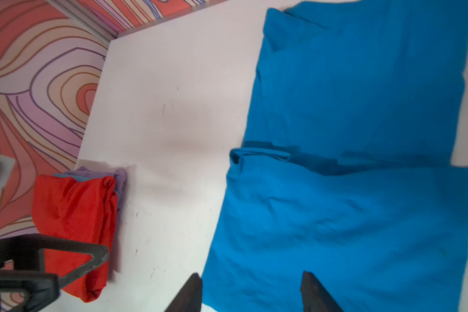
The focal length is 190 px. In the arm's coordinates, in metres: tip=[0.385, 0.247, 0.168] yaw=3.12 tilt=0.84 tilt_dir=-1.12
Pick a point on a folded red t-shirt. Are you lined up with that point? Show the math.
Folded red t-shirt: pixel (72, 216)
Spot straight below the gripper: (306, 250)
Error right in the picture ~ -0.417 m
Error up in the picture ~ 0.045 m
Picture right, in the arm's axes = (cos(yaw), sin(yaw)) = (cos(3.12), sin(3.12)) = (-1.000, 0.022)
Picture up, in the arm's axes = (-sin(yaw), cos(yaw)) = (-0.022, -1.000)
Move = error right * picture right + error up * picture up = -0.417 * (-1.000, 0.022) + 0.045 * (-0.022, -1.000) = (0.416, -0.054) m
Goal = tip + move = (0.385, 0.247) + (0.416, -0.054) = (0.801, 0.193) m
Length of the move = sqrt(0.416**2 + (-0.054)**2) = 0.419 m
Lined up (within 0.02 m)? 0.419 >= 0.02, so no
